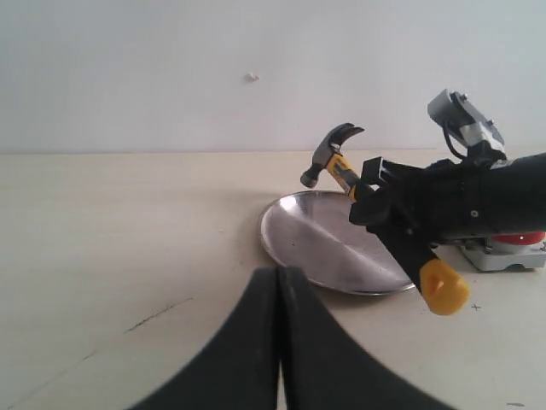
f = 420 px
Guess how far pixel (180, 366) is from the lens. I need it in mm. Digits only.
332
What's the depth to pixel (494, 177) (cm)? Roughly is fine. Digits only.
29
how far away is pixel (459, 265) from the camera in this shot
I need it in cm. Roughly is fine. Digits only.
48
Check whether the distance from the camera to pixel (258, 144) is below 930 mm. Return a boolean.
True
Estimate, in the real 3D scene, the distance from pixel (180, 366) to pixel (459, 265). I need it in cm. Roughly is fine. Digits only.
33
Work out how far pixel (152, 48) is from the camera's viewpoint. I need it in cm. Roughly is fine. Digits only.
60
